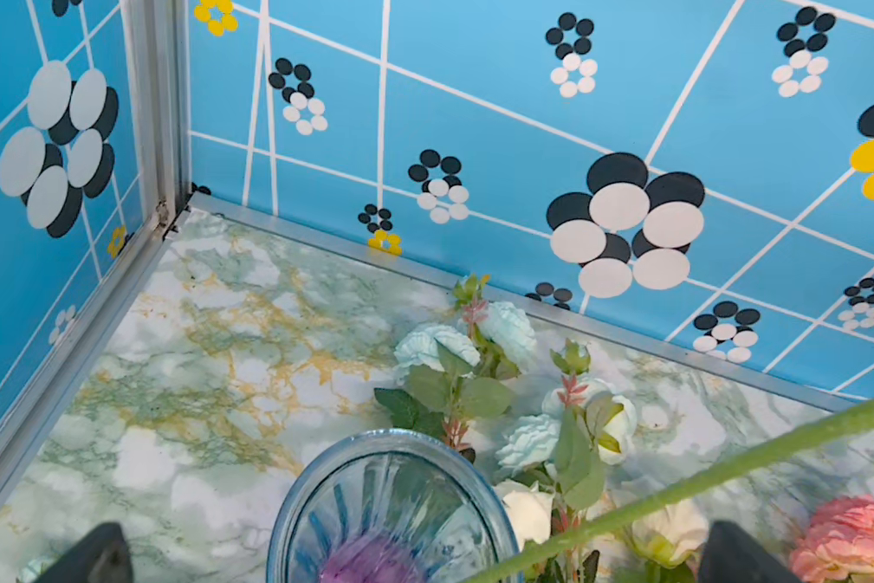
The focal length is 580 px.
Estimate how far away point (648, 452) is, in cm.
55.1
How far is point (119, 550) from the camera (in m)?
0.09
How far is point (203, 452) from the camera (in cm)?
45.1
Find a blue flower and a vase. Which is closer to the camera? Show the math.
Blue flower: at (418, 346), depth ≈ 50.3 cm
Vase: at (390, 523), depth ≈ 26.7 cm
Compare the depths: 26.7 < 50.3
Answer: vase
